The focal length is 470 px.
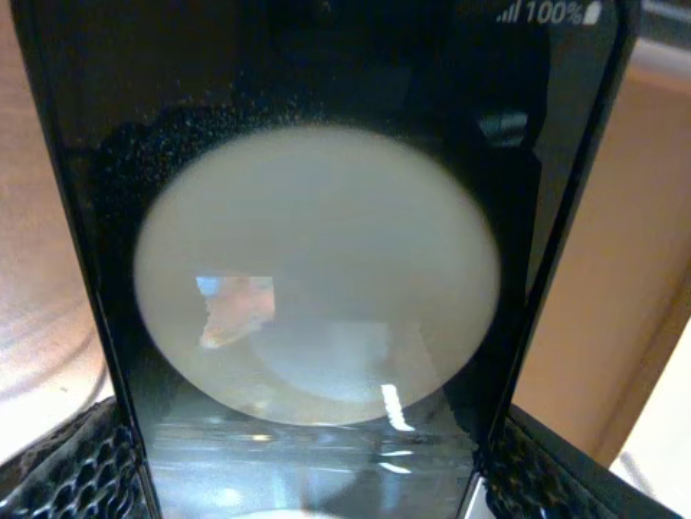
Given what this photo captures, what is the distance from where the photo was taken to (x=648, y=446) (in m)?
2.610

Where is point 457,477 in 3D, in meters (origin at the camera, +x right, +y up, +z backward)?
(0.024, -0.047, -0.102)

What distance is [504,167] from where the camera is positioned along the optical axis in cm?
6.9

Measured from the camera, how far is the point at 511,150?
68 millimetres

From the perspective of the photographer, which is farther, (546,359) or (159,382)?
(546,359)

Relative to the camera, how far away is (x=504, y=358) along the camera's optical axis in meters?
0.084

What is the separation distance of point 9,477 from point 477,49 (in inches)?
3.32

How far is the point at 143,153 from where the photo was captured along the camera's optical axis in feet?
0.216

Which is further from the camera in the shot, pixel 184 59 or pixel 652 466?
pixel 652 466

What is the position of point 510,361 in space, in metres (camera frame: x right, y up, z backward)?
(0.029, -0.018, -0.084)

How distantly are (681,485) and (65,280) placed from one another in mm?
3109

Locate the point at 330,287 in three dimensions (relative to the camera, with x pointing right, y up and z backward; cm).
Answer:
(-0.3, -0.5, -7.8)

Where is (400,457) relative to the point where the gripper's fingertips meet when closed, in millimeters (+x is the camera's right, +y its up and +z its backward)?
(18, -8, -4)

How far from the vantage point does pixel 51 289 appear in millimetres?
355

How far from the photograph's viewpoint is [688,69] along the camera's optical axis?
737 millimetres

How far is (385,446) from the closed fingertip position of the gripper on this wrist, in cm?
1.5

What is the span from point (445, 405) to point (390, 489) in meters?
0.028

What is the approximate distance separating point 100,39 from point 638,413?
3.241ft

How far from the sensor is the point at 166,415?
0.089 meters

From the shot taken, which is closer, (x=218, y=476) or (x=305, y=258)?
(x=305, y=258)

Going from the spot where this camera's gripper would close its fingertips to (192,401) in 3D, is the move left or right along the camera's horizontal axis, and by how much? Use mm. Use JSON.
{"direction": "left", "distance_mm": 23}

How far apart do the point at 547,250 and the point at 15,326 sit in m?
0.373

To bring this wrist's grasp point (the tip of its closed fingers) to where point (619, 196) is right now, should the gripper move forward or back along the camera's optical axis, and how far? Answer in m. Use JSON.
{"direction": "forward", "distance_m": 0.692}

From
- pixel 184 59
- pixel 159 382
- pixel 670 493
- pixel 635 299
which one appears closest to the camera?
pixel 184 59

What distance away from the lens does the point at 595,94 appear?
64mm

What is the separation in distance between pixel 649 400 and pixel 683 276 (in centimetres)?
21.9

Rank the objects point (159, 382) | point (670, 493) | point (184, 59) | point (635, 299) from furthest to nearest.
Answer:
point (670, 493) > point (635, 299) > point (159, 382) > point (184, 59)
